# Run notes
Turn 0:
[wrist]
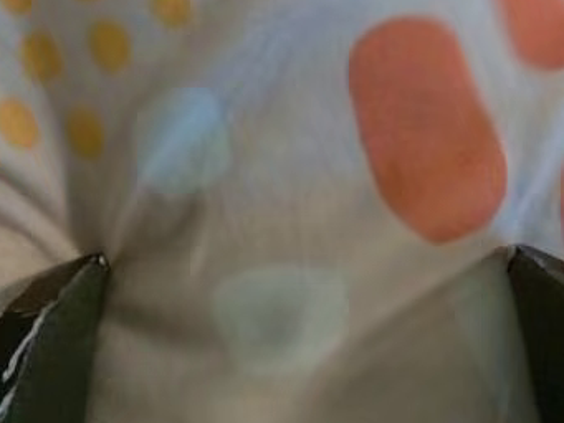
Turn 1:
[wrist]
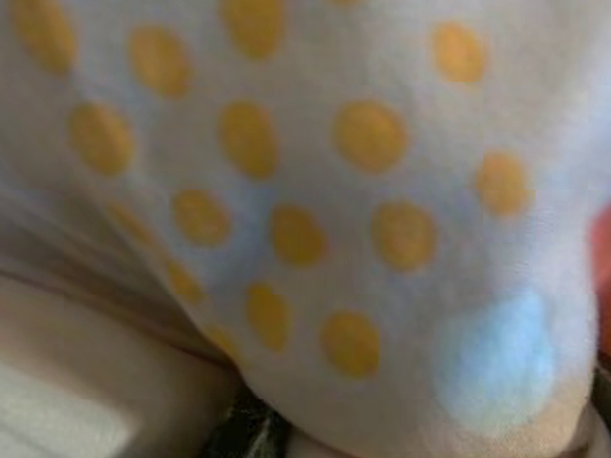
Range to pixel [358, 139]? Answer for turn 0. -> Roughly 105 mm
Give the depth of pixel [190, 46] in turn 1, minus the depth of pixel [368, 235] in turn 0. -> -42 mm
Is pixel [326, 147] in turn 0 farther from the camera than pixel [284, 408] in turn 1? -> Yes
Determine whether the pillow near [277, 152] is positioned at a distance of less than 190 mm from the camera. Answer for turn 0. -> Yes
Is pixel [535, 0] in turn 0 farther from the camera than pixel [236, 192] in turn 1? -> Yes
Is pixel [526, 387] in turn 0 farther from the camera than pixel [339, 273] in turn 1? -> Yes
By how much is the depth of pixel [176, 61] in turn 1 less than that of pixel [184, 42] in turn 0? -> 34 mm
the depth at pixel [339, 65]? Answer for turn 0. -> Roughly 104 mm
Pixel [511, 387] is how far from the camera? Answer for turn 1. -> Roughly 72 mm
